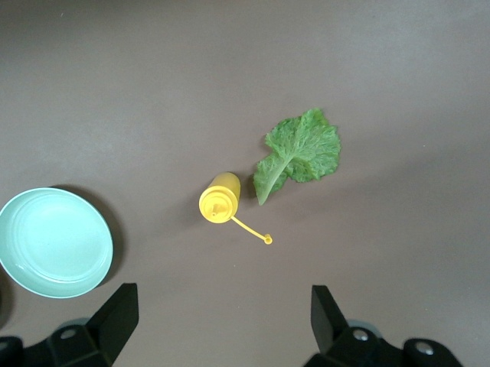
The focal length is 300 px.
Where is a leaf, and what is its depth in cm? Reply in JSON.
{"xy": [303, 141], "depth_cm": 46.9}
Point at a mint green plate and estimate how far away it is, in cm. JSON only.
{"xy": [55, 237], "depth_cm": 51.2}
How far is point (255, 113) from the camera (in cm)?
47.9
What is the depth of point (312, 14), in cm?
45.1
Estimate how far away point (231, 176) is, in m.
0.47
